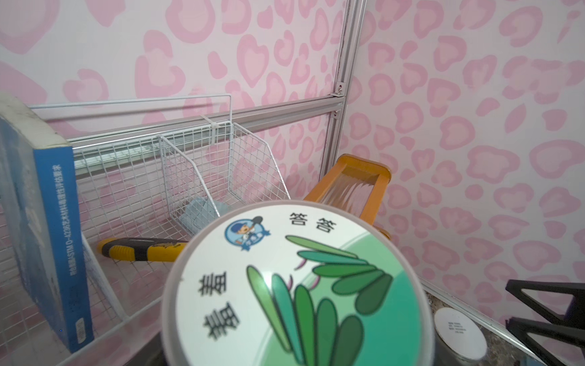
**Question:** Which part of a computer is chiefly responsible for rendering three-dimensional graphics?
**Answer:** The graphics processing unit

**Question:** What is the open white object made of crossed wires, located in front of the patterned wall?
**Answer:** A wire basket

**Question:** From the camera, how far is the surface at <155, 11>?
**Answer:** Around 0.26 metres.

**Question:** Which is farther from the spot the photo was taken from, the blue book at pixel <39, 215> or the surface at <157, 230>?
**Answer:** the surface at <157, 230>

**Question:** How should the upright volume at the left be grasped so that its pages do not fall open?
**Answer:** Pinch both covers near the spine

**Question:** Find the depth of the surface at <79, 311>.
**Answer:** It's about 0.18 metres away.

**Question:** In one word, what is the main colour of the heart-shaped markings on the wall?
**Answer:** Pink

